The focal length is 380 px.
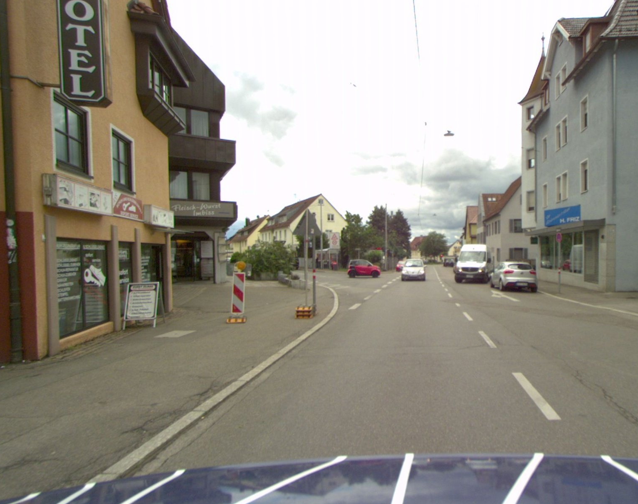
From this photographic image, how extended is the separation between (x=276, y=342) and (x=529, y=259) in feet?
118

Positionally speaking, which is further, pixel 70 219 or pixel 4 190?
pixel 70 219

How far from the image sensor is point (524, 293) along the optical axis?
16.3m

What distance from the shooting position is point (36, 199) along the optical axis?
7229mm

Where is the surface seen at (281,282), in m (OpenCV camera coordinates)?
(-1.65, 1.65, 21.00)

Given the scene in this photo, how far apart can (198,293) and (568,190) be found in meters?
19.6

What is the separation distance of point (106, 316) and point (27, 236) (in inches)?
116

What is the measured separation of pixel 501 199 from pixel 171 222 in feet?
147

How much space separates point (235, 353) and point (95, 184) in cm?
459

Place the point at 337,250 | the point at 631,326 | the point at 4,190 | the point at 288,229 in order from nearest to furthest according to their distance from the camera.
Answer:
the point at 4,190 → the point at 631,326 → the point at 337,250 → the point at 288,229

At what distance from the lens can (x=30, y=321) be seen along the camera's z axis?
7.01m

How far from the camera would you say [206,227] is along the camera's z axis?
19.3m

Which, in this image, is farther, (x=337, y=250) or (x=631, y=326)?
(x=337, y=250)

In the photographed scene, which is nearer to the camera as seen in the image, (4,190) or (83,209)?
(4,190)

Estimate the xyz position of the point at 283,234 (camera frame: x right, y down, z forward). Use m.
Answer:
(-5.22, -3.04, 71.27)

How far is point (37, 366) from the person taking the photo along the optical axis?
708cm

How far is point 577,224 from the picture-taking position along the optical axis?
590 inches

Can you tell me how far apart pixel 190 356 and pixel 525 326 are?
717cm

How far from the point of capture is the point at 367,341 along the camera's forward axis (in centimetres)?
791

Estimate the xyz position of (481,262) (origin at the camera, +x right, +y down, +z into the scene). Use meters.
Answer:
(10.40, 0.69, 22.58)

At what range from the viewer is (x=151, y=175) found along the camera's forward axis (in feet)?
40.0

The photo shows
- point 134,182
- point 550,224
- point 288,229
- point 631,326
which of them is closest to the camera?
point 631,326

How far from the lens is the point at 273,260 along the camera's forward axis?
2306cm
